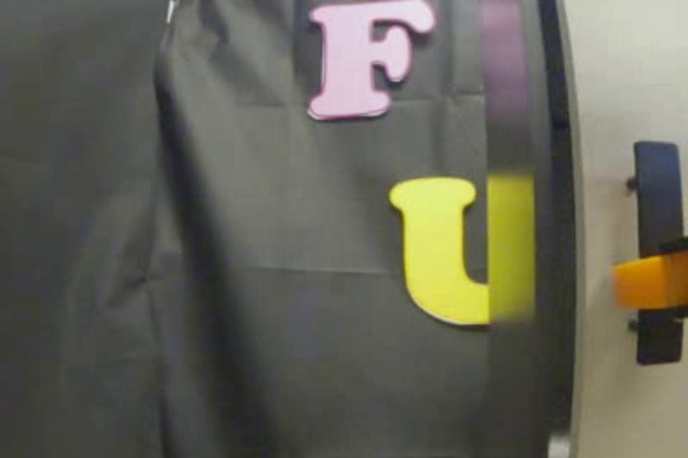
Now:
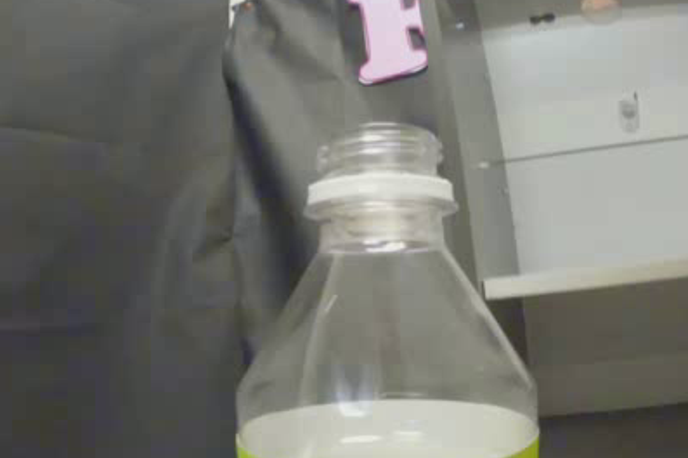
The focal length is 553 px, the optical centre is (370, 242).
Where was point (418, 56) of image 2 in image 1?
[379, 99]
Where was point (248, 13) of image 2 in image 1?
[191, 8]
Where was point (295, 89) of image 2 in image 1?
[235, 110]
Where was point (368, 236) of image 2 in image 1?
moved
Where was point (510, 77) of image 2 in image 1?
hidden
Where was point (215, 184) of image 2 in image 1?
[134, 215]
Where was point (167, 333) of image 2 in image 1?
[73, 392]
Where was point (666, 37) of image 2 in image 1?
out of view
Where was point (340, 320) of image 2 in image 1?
moved
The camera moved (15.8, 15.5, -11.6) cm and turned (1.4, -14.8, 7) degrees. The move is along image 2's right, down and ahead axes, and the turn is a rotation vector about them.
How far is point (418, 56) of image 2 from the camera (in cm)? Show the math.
Same point in image 1: (379, 99)
Lens distortion: too large to triangulate
Estimated depth ≈ 122.6 cm
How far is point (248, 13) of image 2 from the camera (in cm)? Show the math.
Same point in image 1: (191, 8)
Lens distortion: too large to triangulate
Estimated depth ≈ 147.5 cm
